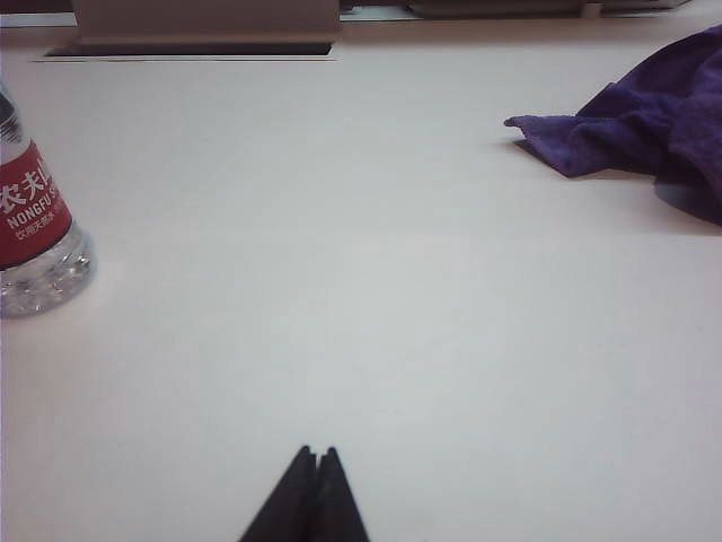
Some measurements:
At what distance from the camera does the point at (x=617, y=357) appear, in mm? It's roughly 247 millimetres from the lens.
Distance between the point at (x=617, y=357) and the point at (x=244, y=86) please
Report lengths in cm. 45 centimetres
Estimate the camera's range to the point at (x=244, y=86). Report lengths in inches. 21 inches, roughly.
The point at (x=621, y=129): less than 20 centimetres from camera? Nope.
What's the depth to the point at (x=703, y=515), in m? Around 0.19 metres.
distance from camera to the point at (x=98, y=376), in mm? 253 millimetres from the camera.
